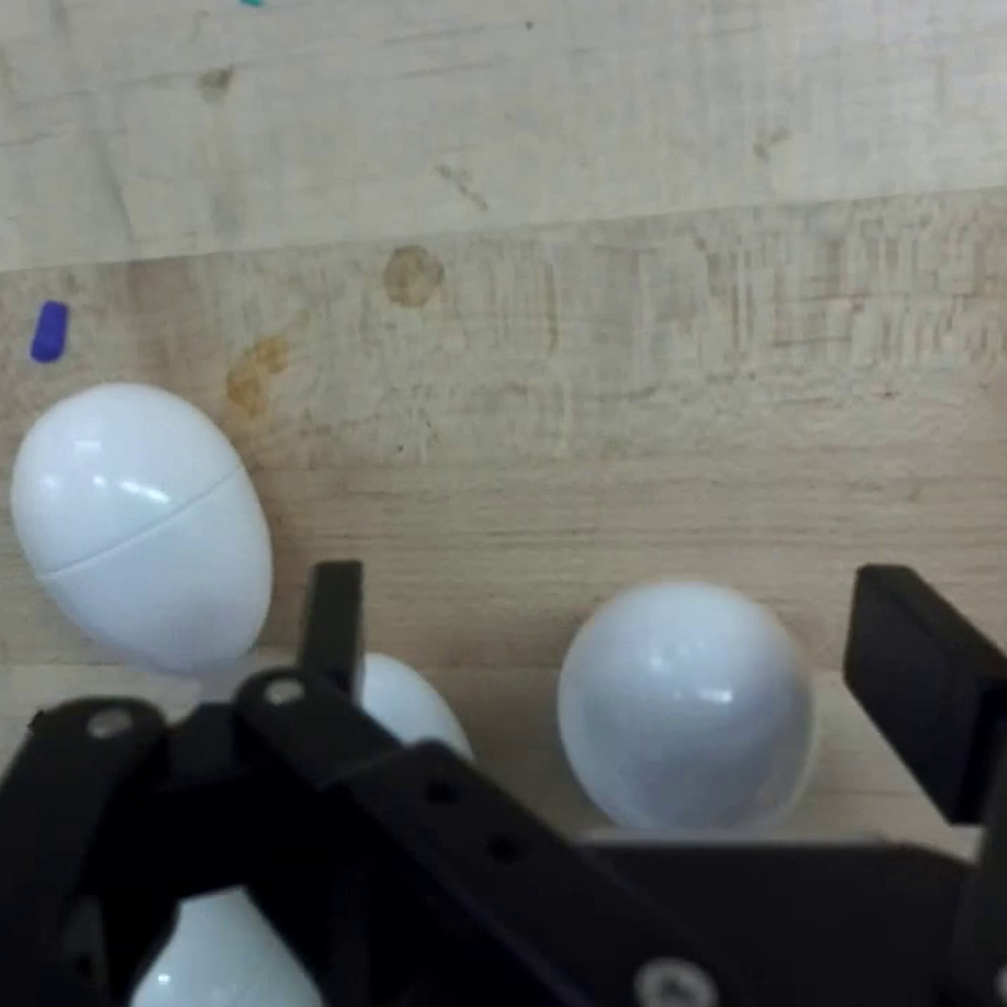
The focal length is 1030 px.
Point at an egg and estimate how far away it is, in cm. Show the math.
Location: (686, 694)
Opposite edges: (559, 708), (812, 701)
Size in pixels = √((812 - 559)² + (708 - 701)²) = 253 px
True size ≈ 4.2 cm
Depth = focal length × true size / size in pixels = 1030 × 4.2 / 253 = 17.1 cm
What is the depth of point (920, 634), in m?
0.141
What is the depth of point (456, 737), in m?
0.211
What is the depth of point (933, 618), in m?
0.141
